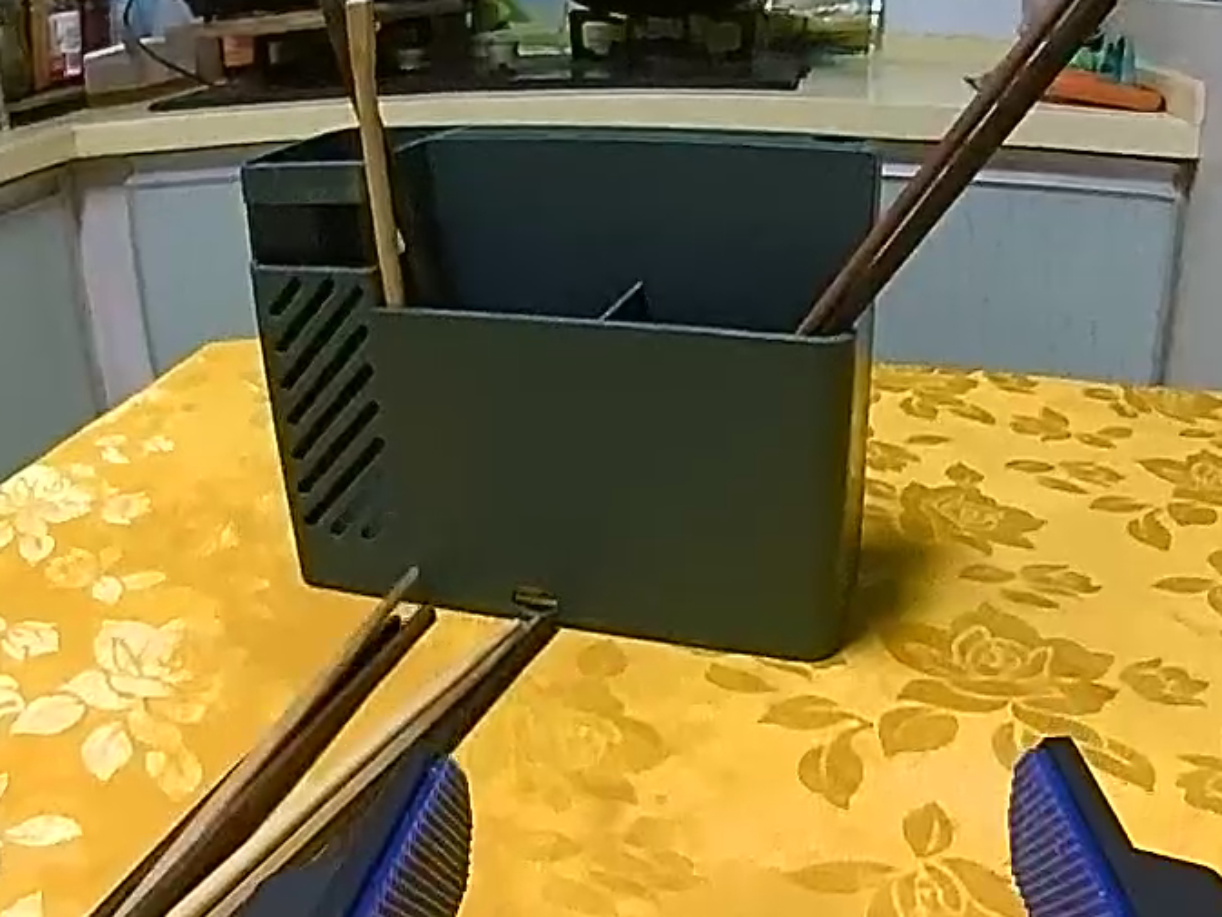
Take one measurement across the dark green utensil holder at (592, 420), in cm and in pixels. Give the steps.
Actual size: about 16.3 cm
Edges: (539, 606), (563, 131)
Size in the image = sqrt((563 - 539)^2 + (606 - 131)^2) = 476 px
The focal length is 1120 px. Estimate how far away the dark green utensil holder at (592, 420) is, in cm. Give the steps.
Depth = focal length * actual size / size in the image = 1120 * 16.3 / 476 = 38.4 cm
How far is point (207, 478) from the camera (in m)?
0.495
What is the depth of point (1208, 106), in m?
0.937
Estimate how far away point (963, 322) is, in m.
1.073
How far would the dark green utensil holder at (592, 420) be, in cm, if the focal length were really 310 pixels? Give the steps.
Depth = focal length * actual size / size in the image = 310 * 16.3 / 476 = 10.6 cm
